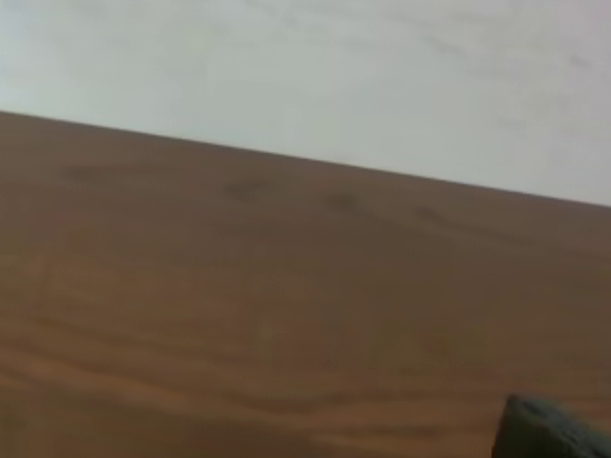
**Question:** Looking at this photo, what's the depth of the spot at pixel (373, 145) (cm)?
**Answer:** The depth is 62.0 cm.

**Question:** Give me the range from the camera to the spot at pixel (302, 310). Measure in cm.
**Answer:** 41.5 cm or so.

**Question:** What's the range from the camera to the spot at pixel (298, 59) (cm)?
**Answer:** It's about 57.5 cm away.

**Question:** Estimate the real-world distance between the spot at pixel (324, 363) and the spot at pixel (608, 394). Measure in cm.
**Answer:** About 16.8 cm, straight-line.

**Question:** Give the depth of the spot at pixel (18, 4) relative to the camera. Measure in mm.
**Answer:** Roughly 534 mm.

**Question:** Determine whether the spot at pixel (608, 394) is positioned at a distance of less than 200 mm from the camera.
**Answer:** No.

